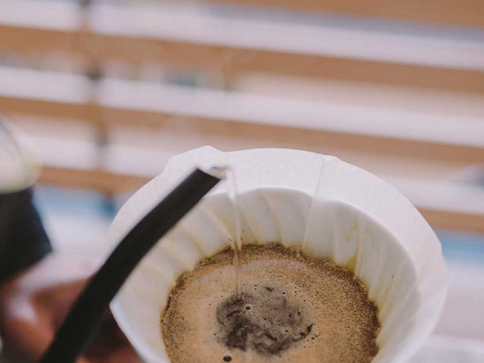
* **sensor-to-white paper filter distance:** 0.405 m
